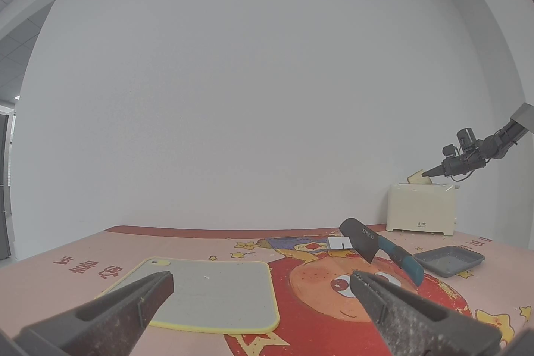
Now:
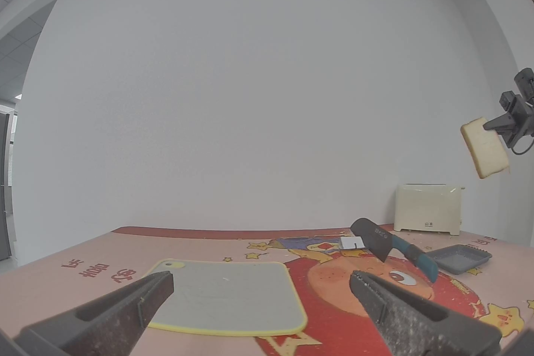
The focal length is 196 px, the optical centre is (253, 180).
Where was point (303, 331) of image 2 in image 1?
[273, 331]
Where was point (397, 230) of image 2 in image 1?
[389, 230]
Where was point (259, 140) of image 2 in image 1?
[249, 140]
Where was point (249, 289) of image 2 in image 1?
[227, 288]
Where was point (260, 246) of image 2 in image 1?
[247, 245]
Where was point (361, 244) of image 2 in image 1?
[349, 245]
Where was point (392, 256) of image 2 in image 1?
[379, 257]
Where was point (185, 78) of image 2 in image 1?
[177, 79]
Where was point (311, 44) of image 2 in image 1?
[302, 43]
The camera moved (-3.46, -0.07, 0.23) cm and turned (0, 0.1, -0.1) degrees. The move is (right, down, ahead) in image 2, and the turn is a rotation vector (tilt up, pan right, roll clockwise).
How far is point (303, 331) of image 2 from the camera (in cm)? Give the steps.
Match in image 1: (273, 331)
Lens distortion: too large to triangulate
Depth: about 18.7 cm
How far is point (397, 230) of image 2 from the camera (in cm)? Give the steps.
Match in image 1: (389, 230)
Lens distortion: too large to triangulate
Depth: about 55.3 cm
